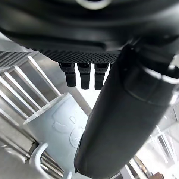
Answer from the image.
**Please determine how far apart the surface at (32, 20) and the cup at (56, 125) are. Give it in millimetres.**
My estimate is 120 mm.

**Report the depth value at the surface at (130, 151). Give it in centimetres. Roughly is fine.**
It's about 6 cm away.

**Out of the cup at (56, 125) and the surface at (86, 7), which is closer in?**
The surface at (86, 7) sits closer.

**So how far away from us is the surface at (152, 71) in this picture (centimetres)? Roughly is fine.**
About 4 cm.

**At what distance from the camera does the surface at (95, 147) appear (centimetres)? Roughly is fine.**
Somewhere near 7 cm.

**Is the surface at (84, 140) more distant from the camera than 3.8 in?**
no

